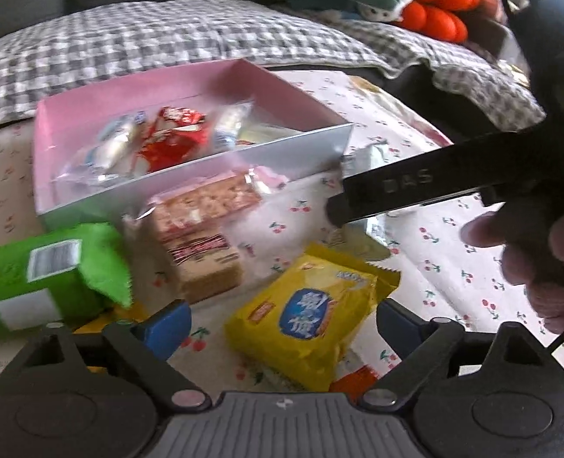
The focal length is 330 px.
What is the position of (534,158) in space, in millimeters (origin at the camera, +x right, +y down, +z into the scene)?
(100, -28, 97)

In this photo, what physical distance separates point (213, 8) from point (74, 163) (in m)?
0.590

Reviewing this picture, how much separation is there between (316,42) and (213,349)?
0.485m

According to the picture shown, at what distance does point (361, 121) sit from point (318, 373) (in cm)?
31.9

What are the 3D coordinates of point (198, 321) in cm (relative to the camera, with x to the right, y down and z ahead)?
(-4.5, 5.0, 16.7)

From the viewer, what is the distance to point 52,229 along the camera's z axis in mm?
153

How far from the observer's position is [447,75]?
22.55 inches

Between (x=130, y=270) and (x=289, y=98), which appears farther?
(x=289, y=98)

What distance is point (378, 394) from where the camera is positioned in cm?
6.1

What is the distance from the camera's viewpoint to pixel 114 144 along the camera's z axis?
0.231m

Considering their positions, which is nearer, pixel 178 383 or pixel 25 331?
pixel 178 383

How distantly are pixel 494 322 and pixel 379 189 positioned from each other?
0.492 feet

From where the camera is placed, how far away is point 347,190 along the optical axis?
13.7 centimetres

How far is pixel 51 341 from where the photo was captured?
75mm

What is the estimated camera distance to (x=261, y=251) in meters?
0.208

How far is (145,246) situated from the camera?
0.632 ft

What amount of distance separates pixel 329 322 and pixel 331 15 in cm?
77.5

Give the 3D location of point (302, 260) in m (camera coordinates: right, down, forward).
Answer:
(0.012, 0.018, 0.187)

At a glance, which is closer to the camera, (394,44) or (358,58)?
(358,58)

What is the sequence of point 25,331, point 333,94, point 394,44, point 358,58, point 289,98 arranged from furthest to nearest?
point 394,44 > point 358,58 > point 333,94 > point 289,98 > point 25,331

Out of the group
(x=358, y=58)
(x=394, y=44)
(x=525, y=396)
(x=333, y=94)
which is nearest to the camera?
(x=525, y=396)

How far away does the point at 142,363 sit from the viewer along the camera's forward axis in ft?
0.234

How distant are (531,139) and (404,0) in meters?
0.711
